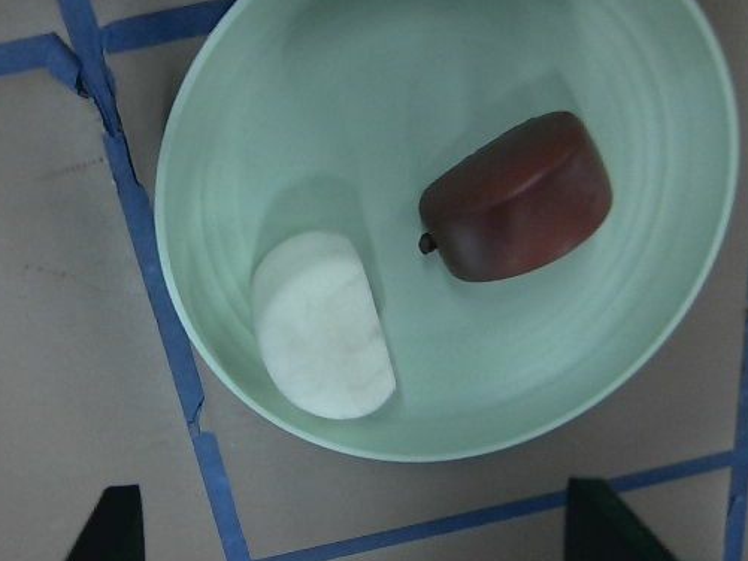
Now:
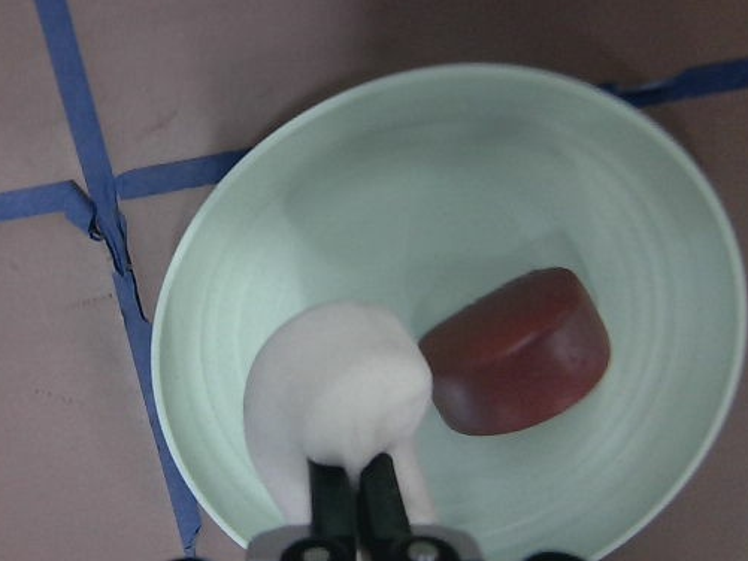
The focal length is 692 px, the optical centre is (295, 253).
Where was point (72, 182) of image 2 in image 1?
[54, 35]
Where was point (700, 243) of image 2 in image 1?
[695, 80]
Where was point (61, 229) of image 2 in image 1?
[45, 87]
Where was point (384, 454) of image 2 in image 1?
moved
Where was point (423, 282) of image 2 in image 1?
[422, 135]
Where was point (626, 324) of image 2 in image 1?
[618, 171]
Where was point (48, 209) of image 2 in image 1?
[29, 66]
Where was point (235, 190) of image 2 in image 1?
[235, 29]
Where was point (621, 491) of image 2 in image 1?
[613, 335]
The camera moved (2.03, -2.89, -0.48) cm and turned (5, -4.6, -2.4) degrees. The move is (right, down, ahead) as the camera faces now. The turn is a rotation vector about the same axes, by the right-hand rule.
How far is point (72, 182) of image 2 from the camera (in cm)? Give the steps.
In image 1: (54, 35)
Lens distortion: small
With the camera's turn undone = (54, 35) rotated by (-5, 4.6, 2.4) degrees = (127, 96)
Parallax in y = 96 - 182 = -86 px
Pixels from centre = 96 - 253 = -157 px
Depth = (focal length * move down - pixels from centre * move ahead) / parallax = (692 * (-2.89) - (-157) * (-0.48)) / (-86) = (-1999.88 - 75.36) / (-86) = -2075.24 / (-86) = 24.1 cm
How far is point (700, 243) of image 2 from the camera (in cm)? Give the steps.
In image 1: (695, 80)
Lens distortion: small
With the camera's turn undone = (695, 80) rotated by (-5, 4.6, 2.4) degrees = (771, 154)
Parallax in y = 154 - 243 = -89 px
Pixels from centre = 154 - 253 = -99 px
Depth = (focal length * move down - pixels from centre * move ahead) / parallax = (692 * (-2.89) - (-99) * (-0.48)) / (-89) = (-1999.88 - 47.52) / (-89) = -2047.4 / (-89) = 23.0 cm
